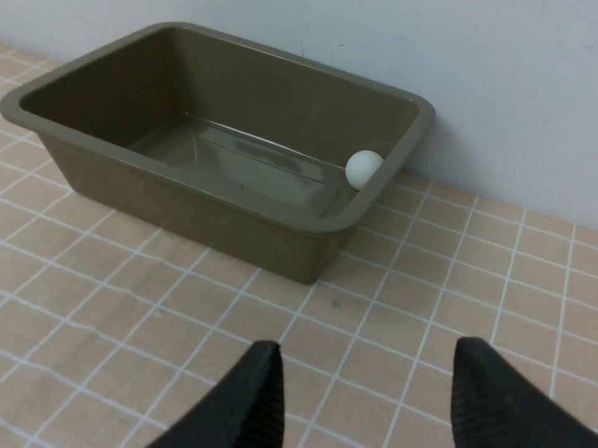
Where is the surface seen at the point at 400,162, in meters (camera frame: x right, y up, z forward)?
(0.079, 0.049, 0.437)

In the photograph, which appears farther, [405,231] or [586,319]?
[405,231]

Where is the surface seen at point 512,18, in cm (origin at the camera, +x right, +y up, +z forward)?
(17.8, 17.1, 46.2)

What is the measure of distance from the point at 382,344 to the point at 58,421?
0.22 metres

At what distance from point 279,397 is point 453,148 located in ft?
1.60

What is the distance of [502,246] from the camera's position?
20.03 inches

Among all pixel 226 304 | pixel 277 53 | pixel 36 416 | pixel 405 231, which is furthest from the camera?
pixel 277 53

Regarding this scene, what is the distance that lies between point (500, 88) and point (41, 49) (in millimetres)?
553

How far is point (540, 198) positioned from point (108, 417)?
1.402 ft

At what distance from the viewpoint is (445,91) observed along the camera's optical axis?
20.71 inches

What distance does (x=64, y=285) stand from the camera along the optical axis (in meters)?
0.44

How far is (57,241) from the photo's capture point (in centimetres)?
47.8

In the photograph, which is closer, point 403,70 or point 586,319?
point 586,319

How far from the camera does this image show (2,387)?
0.38 meters

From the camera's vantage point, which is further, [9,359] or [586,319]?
[586,319]

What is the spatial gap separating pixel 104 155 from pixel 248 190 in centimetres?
15.3

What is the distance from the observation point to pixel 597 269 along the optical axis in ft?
1.62

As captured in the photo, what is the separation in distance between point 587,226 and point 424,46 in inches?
9.44

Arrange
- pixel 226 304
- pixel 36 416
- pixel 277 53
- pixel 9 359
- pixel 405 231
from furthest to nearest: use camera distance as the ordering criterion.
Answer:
pixel 277 53, pixel 405 231, pixel 226 304, pixel 9 359, pixel 36 416

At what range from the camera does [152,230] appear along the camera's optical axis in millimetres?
496

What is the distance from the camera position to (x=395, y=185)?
0.57 meters

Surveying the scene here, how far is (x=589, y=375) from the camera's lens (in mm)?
402

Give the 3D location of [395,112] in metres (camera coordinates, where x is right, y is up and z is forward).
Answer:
(0.092, 0.106, 0.531)
